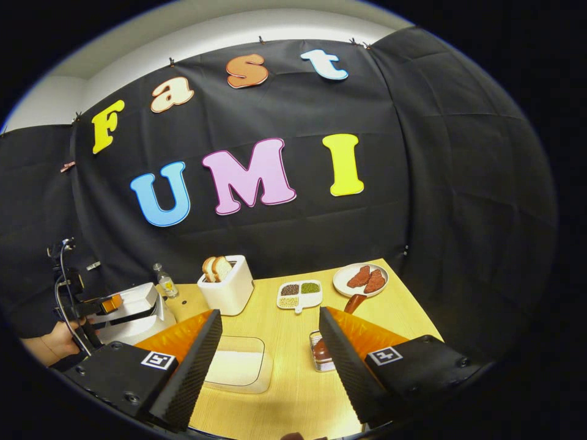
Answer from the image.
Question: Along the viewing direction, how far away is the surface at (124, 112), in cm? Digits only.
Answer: 59.7

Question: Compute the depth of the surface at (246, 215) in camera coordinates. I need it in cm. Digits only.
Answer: 81.7

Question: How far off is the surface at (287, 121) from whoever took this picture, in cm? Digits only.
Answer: 73.2

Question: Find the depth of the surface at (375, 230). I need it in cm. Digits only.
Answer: 88.7

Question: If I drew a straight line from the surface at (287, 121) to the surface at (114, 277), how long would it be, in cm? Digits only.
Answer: 140.3

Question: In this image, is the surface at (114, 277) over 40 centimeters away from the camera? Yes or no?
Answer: yes

